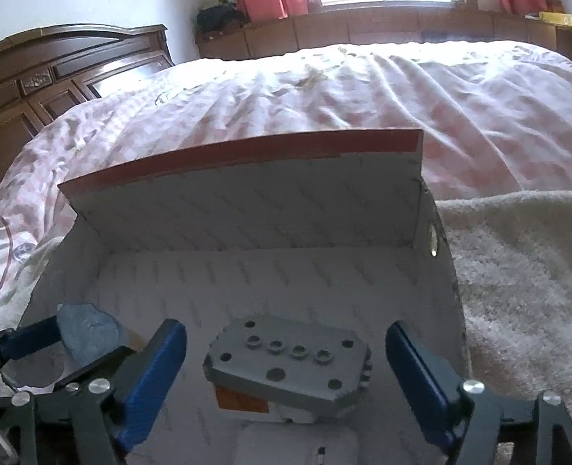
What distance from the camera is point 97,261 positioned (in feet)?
0.814

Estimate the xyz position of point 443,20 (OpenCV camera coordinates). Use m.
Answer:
(1.106, -1.508, 1.527)

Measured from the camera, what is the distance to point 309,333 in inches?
4.87

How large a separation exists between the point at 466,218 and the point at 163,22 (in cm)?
220.6

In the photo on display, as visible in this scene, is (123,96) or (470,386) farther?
(123,96)

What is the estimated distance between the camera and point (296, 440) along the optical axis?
109 millimetres

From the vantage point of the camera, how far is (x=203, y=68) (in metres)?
1.062

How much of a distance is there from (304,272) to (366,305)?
0.155ft

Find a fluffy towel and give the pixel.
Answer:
(553, 309)

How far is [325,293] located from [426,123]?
8.71 inches

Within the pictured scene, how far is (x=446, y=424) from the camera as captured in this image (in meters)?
0.059

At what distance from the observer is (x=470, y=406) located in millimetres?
59

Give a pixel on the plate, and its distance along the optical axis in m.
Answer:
(287,367), 0.108 m

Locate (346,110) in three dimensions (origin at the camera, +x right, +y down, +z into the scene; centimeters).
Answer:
(7.1, -14.2, 32.8)

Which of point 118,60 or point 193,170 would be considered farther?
point 118,60

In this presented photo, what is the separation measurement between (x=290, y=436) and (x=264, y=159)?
0.137m

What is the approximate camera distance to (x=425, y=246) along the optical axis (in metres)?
0.151

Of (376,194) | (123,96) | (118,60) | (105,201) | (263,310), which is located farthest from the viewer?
(118,60)

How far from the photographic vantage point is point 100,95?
1080 millimetres
